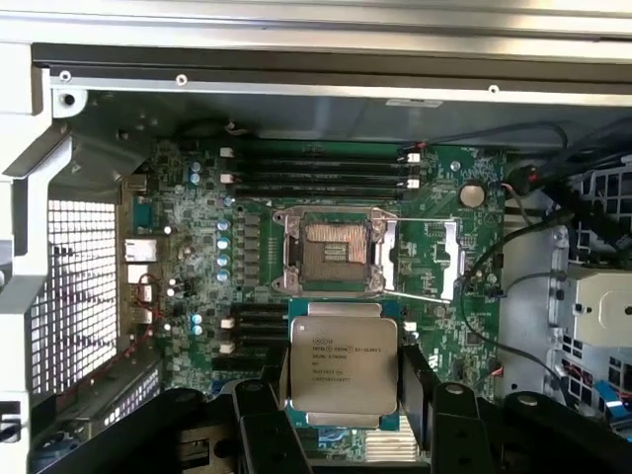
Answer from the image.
What's the depth to the surface at (403, 164)? -> 317 millimetres.
Range to the open metal-framed square socket located at (336, 253)? -> 322 millimetres.
Which is farther away in this picture, the small flat square silver-grey cpu located at (343, 363) or the surface at (250, 264)? -> The surface at (250, 264).
So how far away from us is the surface at (64, 163) in this picture? -> 184 millimetres.
Tell me the distance from the viewpoint to the surface at (344, 283). -> 324 millimetres.
How much farther off is the surface at (463, 214) than the surface at (184, 39)? -> 162 millimetres.
If you stretched a string from the small flat square silver-grey cpu located at (343, 363) straight to the surface at (463, 214), how long would it be? -> 231 millimetres.
